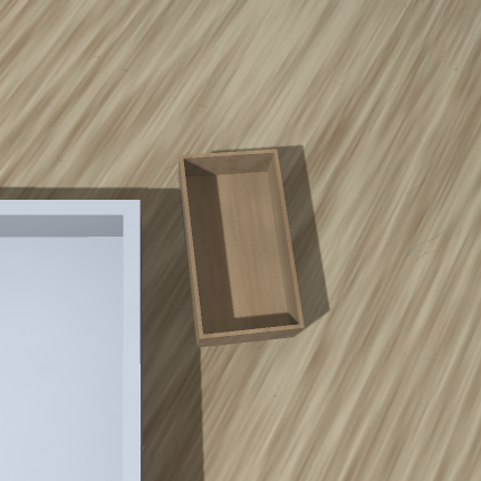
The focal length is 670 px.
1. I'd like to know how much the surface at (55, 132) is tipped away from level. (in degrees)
0 degrees
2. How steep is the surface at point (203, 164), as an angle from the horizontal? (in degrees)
90 degrees
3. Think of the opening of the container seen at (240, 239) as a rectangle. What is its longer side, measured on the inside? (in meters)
0.071 m
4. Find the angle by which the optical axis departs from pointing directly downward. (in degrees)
19 degrees
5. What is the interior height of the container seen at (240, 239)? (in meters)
0.019 m
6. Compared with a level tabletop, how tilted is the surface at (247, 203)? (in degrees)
0 degrees
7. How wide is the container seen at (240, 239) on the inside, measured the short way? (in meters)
0.037 m
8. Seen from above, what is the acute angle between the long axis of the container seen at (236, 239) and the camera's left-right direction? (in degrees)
83 degrees
